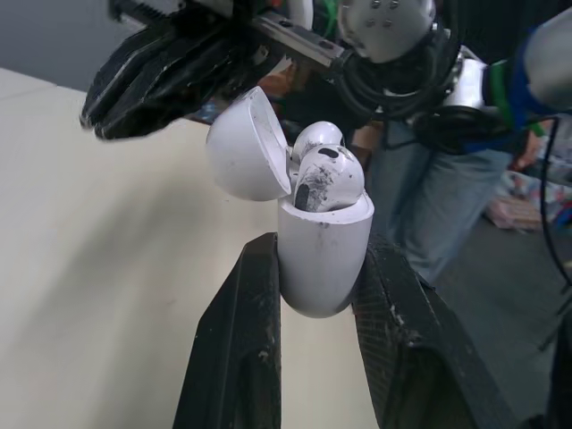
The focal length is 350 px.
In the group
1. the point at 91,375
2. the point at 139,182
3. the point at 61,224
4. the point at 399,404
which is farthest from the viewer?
the point at 139,182

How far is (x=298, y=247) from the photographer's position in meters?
0.073

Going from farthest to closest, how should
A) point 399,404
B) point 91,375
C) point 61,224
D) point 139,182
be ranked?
point 139,182 > point 61,224 > point 91,375 > point 399,404

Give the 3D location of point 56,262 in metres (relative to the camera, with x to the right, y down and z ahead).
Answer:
(-0.140, 0.029, 0.211)

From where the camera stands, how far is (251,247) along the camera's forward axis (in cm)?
7.9

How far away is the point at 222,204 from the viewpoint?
1.089 feet

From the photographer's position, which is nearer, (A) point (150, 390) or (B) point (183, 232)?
(A) point (150, 390)

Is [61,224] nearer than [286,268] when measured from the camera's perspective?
No

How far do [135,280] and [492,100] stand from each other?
0.276 m

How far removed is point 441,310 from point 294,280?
0.030 meters

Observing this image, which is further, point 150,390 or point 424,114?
point 424,114

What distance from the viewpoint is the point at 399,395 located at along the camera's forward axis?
62 mm

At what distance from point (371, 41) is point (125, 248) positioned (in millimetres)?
204

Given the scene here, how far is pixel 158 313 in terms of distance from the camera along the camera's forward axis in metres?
0.198

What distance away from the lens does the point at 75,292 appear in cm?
19.5

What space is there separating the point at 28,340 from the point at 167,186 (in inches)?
7.53

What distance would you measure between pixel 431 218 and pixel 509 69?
699 mm

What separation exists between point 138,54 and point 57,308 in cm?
14.5

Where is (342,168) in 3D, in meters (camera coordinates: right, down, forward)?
(0.012, -0.010, 0.072)

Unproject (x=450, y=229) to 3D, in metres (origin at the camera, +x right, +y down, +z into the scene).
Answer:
(0.421, 0.036, 0.895)

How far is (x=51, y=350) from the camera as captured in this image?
6.40 inches

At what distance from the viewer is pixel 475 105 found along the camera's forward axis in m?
0.256

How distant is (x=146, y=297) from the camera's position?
20.6cm
